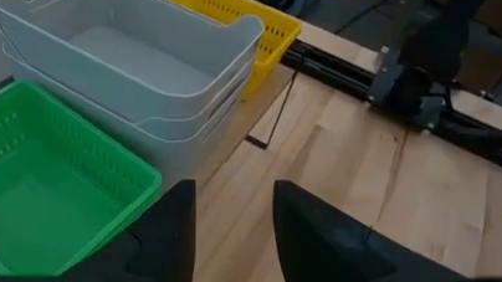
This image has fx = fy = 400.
Quick check: fingertips to the green basket at <34, 188>, along the approach axis, how far? Tell me briefly. Roughly 19.7 centimetres.
Which side of the fingers is the green basket at <34, 188> on, and how far over? Tell me briefly. 15.1 centimetres left.
Which way, and how far, should the hand shift sideways to be centered on the top grey basket at <131, 49>? Tell me briefly. 8.6 centimetres left or so.
What is the forward (approach-axis) distance from the jaw tips to the top grey basket at <131, 49>? Tell me briefly. Approx. 32.0 centimetres.
